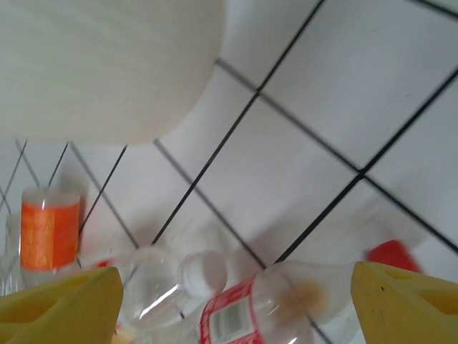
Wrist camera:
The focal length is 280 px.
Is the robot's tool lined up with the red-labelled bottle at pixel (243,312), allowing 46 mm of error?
No

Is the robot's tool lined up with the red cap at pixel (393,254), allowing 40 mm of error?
No

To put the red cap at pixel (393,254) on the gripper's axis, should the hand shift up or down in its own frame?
It's down in the gripper's frame.

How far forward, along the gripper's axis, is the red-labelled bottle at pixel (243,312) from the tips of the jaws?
About 1.7 in along the axis.

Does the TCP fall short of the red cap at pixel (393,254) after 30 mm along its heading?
Yes

